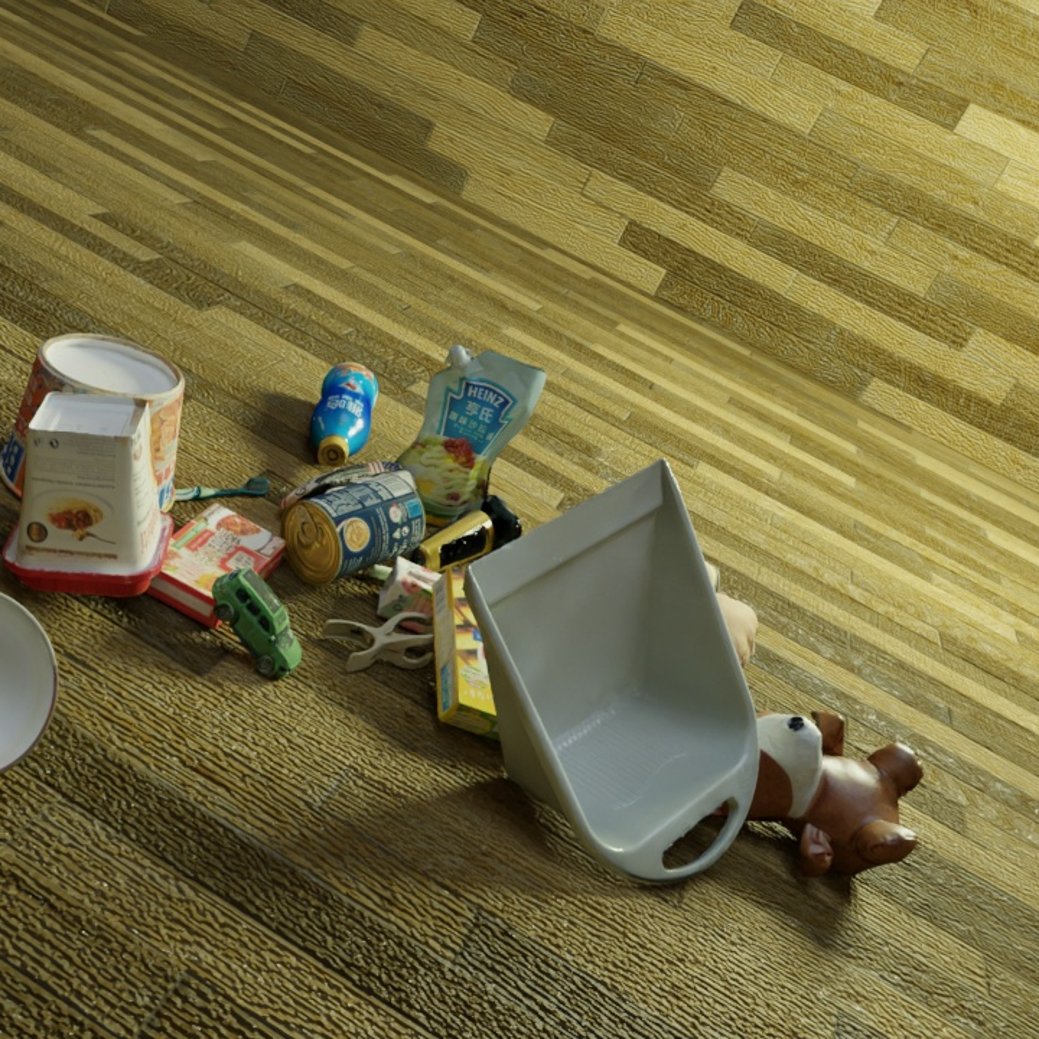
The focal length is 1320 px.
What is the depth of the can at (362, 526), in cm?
116.6
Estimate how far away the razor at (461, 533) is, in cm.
129.9
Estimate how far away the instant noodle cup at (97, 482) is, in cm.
97.6
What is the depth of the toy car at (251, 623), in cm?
100.1
